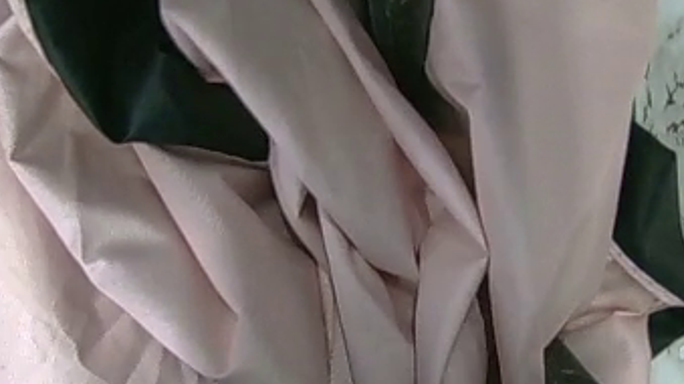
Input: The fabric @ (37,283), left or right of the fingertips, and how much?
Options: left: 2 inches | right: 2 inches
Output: left: 2 inches
